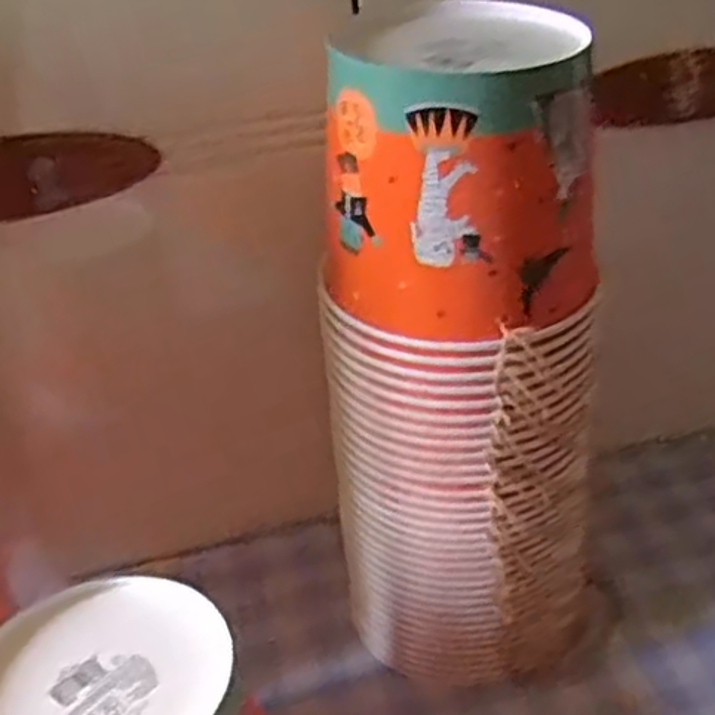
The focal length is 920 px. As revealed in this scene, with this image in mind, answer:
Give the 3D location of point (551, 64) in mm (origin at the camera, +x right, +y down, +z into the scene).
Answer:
(93, -140, 439)

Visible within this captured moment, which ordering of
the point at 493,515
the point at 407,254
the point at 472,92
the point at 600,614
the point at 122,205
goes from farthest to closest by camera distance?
the point at 122,205 > the point at 600,614 > the point at 493,515 > the point at 407,254 > the point at 472,92

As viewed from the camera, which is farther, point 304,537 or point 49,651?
point 304,537

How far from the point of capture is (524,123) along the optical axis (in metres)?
0.43

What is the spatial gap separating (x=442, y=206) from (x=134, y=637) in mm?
268

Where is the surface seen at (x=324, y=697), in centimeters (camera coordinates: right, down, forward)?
(-2.3, 24.3, 65.1)

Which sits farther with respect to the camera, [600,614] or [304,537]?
[304,537]

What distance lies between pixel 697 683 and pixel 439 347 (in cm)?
33.8

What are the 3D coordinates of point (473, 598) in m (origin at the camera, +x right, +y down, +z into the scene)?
(0.074, 0.153, 0.573)

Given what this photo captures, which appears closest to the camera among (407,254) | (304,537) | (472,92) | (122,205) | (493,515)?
(472,92)

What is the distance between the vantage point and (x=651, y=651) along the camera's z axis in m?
0.65

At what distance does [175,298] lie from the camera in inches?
38.98

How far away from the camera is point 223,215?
0.98 m

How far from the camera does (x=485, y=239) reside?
44.7 cm

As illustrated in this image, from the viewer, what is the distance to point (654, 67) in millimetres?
665

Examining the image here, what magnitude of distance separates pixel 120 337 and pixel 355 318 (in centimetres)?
53.9

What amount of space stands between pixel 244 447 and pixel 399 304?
55.3 cm

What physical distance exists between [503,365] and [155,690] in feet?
0.77

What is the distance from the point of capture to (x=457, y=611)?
1.912ft

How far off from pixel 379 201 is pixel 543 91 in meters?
0.09

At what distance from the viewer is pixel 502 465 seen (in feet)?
1.67

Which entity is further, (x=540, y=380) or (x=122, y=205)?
(x=122, y=205)

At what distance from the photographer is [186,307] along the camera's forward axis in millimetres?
993
